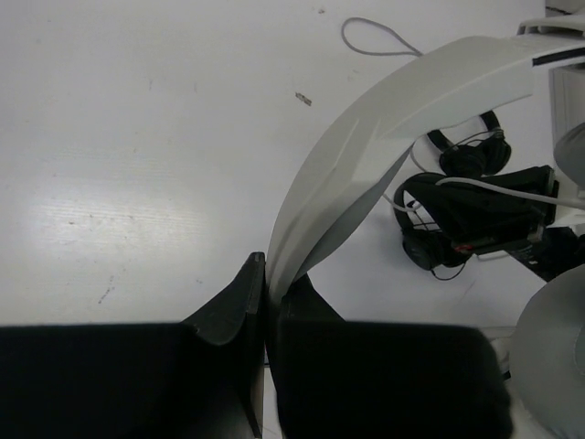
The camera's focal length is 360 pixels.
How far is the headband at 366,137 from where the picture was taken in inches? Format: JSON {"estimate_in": 3.3}
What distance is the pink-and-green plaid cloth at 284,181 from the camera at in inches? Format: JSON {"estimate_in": null}
